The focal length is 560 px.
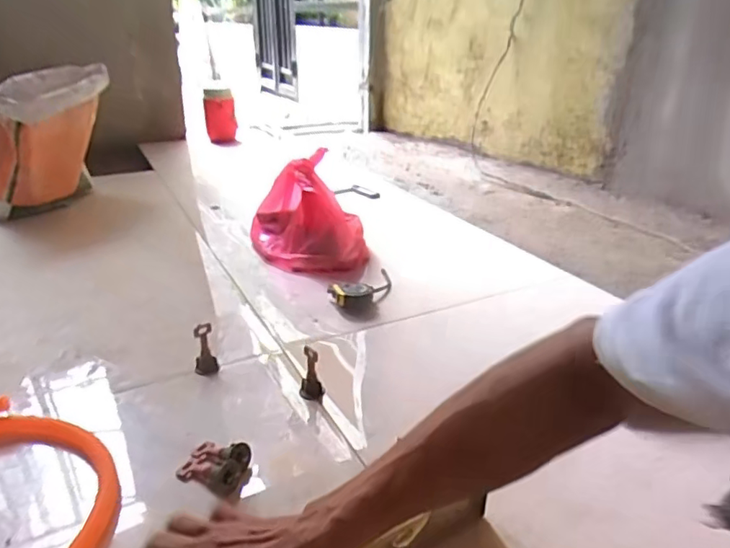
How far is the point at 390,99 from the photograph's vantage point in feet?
9.095

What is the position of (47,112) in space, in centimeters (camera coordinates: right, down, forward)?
(-77.4, -39.4, 139.9)

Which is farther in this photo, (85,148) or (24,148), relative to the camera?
(85,148)

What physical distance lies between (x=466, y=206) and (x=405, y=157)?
711 mm

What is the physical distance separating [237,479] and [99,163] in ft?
6.490

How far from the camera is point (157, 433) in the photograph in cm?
68.8

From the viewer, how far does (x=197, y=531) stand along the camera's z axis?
42.1 cm

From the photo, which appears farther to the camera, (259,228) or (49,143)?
(49,143)

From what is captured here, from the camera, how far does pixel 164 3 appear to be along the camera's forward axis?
6.918 feet

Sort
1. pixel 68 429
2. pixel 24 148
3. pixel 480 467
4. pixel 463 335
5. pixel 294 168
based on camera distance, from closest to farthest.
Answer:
pixel 480 467, pixel 68 429, pixel 463 335, pixel 294 168, pixel 24 148

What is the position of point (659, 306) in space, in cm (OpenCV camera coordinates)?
(14.2, 1.6, 27.0)

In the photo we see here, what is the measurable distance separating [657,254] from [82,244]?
146.4 centimetres

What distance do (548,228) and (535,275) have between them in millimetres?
350

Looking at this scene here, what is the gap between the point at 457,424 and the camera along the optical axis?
344 mm

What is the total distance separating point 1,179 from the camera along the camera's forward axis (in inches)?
52.92

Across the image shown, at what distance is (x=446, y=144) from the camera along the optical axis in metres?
2.438

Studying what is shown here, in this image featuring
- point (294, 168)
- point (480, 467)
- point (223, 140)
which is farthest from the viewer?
point (223, 140)

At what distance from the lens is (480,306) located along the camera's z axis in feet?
3.185

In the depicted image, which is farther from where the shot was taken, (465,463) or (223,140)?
(223,140)

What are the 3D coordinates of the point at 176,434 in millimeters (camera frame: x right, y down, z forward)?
(-230, 196, 689)

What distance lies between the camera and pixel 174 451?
2.162ft

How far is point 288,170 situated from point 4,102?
0.653 metres

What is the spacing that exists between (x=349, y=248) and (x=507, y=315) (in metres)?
0.335
